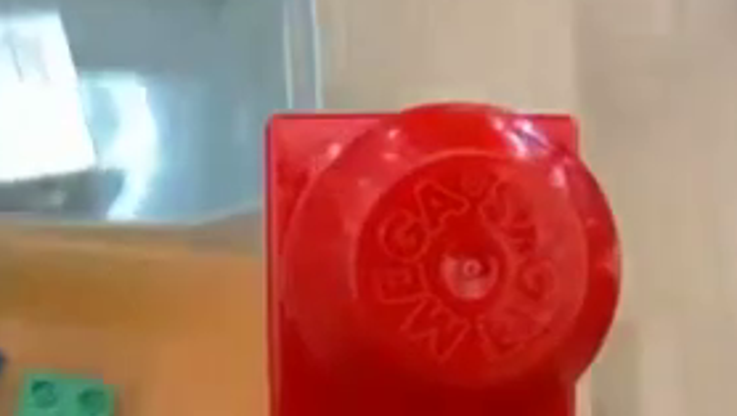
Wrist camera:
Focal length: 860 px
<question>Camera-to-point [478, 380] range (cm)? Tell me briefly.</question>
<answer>7.0 centimeters, roughly.</answer>
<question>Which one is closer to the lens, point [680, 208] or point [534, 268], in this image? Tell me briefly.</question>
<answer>Should be point [534, 268].</answer>
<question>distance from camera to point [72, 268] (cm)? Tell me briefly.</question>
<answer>29.3 centimeters from the camera.</answer>
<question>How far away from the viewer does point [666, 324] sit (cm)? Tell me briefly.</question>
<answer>Looks like 39.5 centimeters.</answer>
